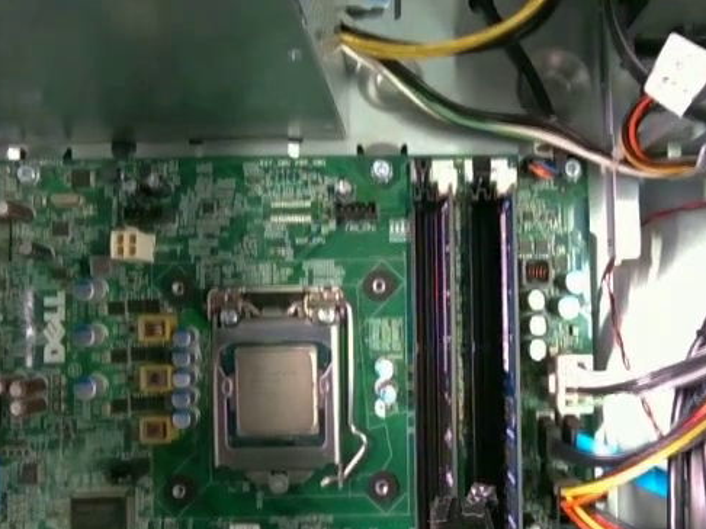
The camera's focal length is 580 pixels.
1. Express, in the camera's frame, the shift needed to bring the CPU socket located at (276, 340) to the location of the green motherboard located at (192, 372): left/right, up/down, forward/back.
3.1 centimeters to the left; 1.2 centimeters down; 0.0 centimeters back
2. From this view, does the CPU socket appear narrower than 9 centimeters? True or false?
True
